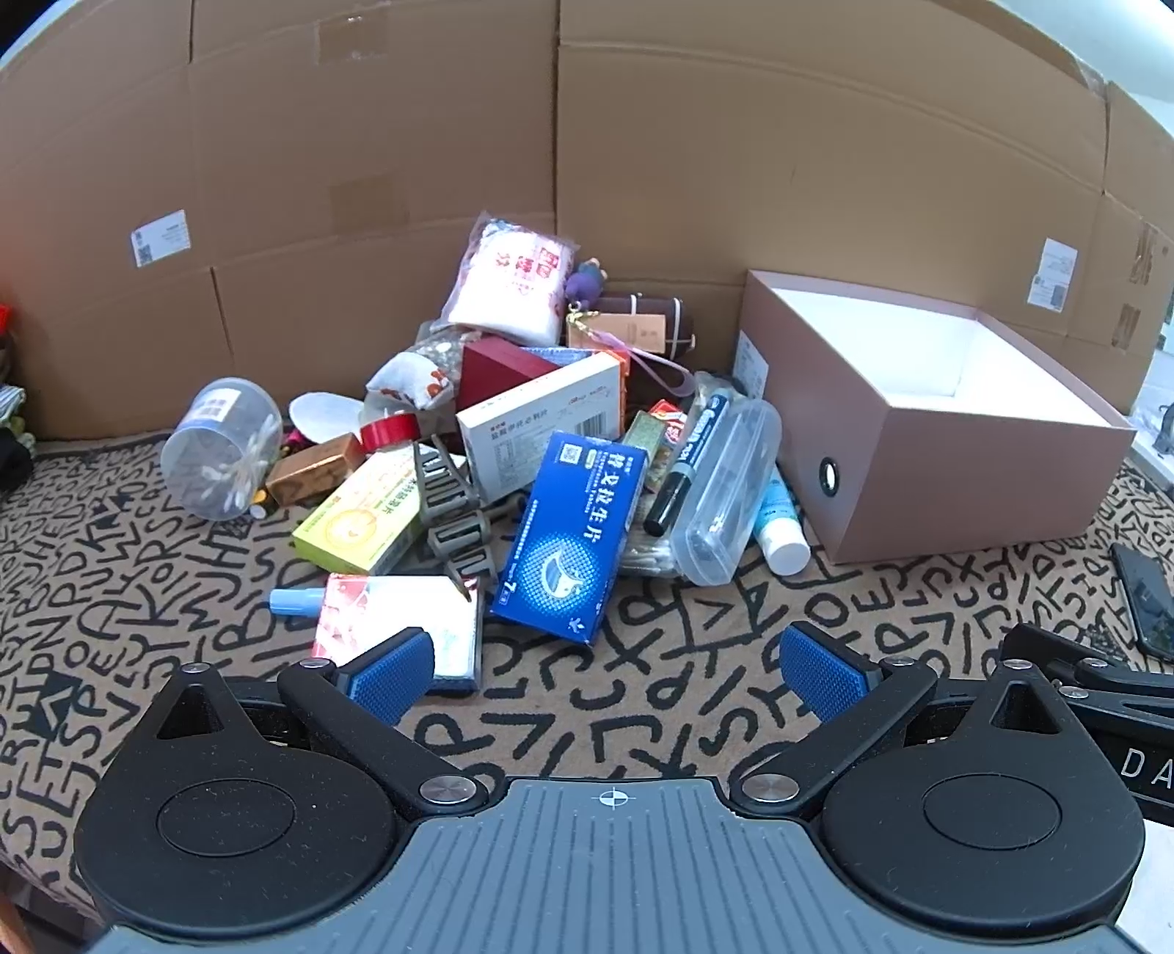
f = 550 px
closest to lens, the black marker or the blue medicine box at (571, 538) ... the blue medicine box
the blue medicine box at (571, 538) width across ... 5.8 centimetres
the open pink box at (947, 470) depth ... 30.0 centimetres
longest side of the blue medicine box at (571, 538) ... 11.1 centimetres
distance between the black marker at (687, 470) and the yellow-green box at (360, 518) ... 21.1 centimetres
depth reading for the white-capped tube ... 33.9 centimetres
